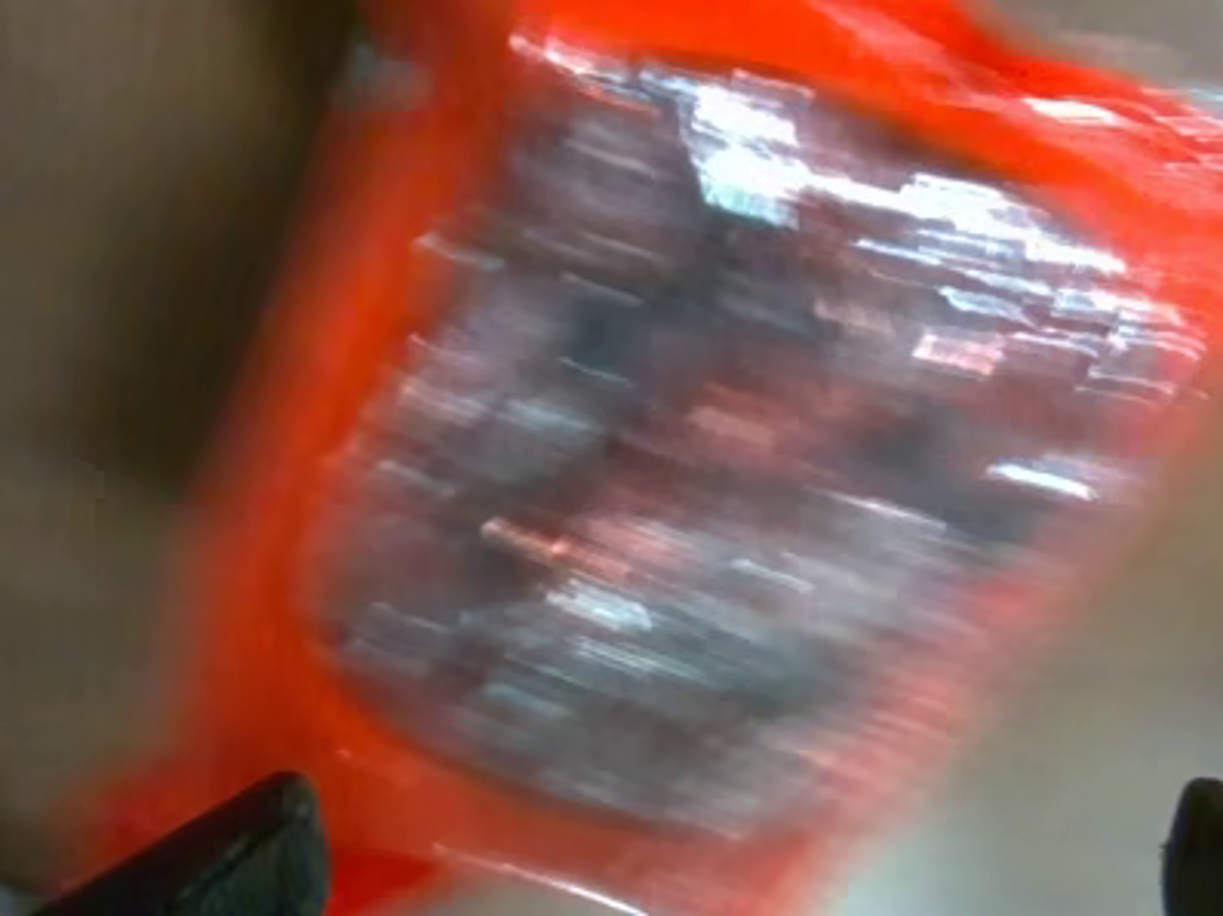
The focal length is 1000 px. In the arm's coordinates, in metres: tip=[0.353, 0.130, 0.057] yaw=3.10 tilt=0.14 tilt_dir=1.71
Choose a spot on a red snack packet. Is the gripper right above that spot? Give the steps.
Red snack packet: at (754, 441)
Going straight down, the gripper lands at: (732, 459)
Error right in the picture ≈ 0.004 m
Error up in the picture ≈ 0.003 m
Picture right, in the arm's axes = (cos(yaw), sin(yaw)) = (cos(3.10), sin(3.10)) = (-0.999, 0.042)
Picture up, in the arm's axes = (-sin(yaw), cos(yaw)) = (-0.042, -0.999)
Move = error right * picture right + error up * picture up = 0.004 * (-0.999, 0.042) + 0.003 * (-0.042, -0.999) = (-0.004, -0.003) m
Target = tip + move = (0.353, 0.130) + (-0.004, -0.003) = (0.349, 0.127) m
Distance to move = sqrt((-0.004)^2 + (-0.003)^2) = 0.005 m
Lined up (within 0.02 m)? 0.005 < 0.02, so yes
